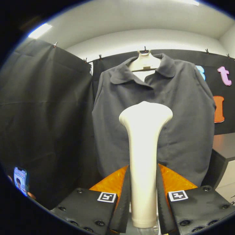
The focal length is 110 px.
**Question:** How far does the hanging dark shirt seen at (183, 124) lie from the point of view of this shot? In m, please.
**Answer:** 0.298 m.

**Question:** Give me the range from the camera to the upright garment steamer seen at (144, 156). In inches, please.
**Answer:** 4.6 in.

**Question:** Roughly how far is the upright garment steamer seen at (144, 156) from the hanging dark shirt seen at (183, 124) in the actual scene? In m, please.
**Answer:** 0.257 m.

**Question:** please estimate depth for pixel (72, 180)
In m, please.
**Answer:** 0.722 m.

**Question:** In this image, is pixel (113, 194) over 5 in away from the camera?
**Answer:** No.

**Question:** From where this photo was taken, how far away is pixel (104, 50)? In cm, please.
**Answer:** 159.5 cm.

